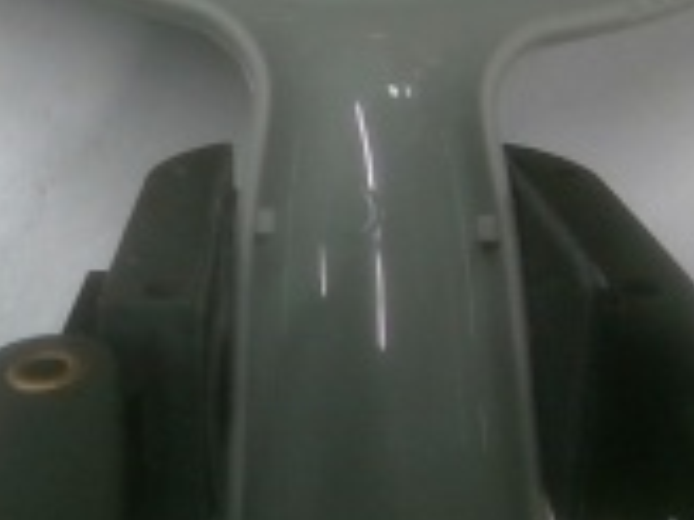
Q1. What depth does the camera see the spot at pixel column 687, row 378 at, in cm? Number only.
A1. 7.2

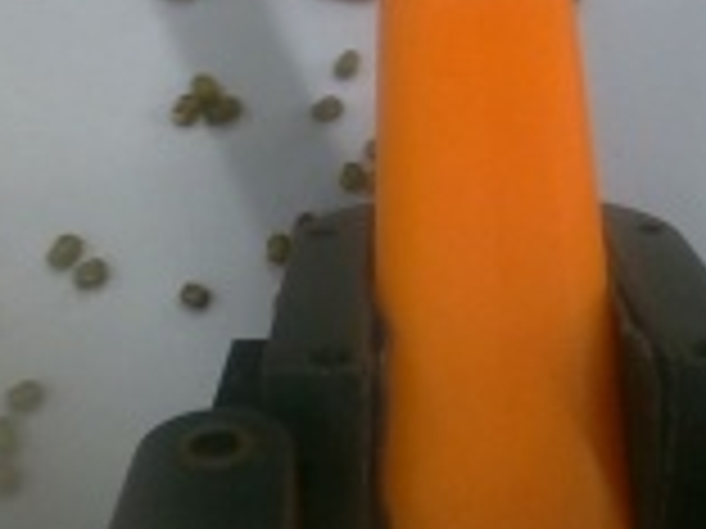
Q2. What depth does the camera see the spot at pixel column 42, row 183 at, in cm? Number only.
A2. 15.5

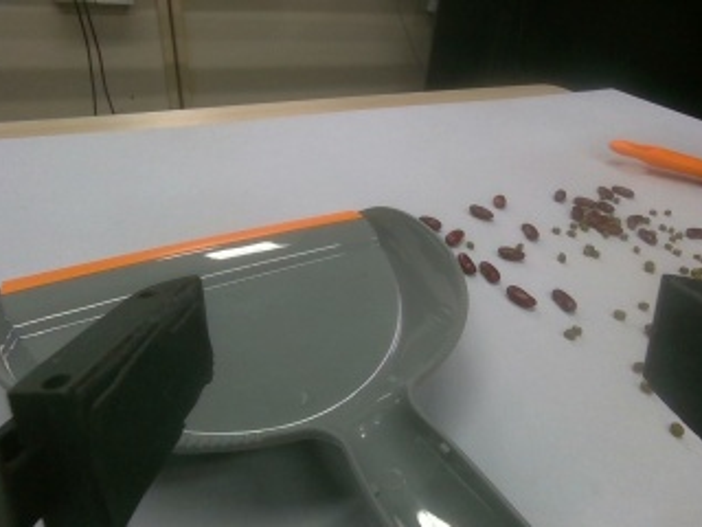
Q3. What depth does the camera see the spot at pixel column 115, row 84 at, in cm? Number only.
A3. 127.4

